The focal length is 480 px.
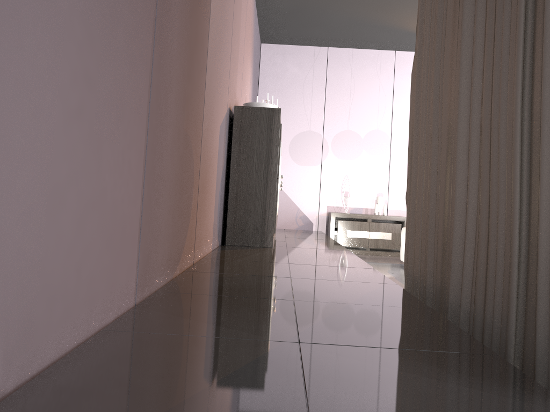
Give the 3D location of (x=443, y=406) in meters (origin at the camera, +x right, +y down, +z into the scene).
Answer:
(0.30, 0.40, 0.85)

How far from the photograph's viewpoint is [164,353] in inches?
41.3

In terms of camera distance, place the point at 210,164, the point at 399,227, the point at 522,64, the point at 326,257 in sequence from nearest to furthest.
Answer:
1. the point at 522,64
2. the point at 210,164
3. the point at 326,257
4. the point at 399,227

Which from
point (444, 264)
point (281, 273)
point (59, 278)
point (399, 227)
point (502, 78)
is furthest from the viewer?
point (399, 227)

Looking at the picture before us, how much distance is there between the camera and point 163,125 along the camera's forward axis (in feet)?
5.64

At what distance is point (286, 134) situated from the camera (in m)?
7.02

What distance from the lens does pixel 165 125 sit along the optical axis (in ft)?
5.72

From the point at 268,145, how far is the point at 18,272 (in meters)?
2.91

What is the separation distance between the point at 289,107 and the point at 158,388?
6376 millimetres

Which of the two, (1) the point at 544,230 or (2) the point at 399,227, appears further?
(2) the point at 399,227

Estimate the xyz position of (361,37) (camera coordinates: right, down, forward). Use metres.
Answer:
(1.20, -2.01, 6.61)

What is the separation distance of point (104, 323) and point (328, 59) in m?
6.35

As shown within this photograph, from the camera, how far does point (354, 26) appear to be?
244 inches

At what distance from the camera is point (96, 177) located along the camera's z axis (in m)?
1.13

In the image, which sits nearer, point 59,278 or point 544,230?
point 59,278

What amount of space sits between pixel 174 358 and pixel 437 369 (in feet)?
1.89

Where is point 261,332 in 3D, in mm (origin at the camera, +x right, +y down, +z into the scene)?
(-36, 398, 1259)

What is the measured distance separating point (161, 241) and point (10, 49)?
1124 mm

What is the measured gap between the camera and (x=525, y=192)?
4.76ft

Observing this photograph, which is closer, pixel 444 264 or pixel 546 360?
pixel 546 360

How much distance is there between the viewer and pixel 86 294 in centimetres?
111

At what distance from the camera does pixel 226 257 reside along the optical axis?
9.30ft

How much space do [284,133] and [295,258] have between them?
421cm
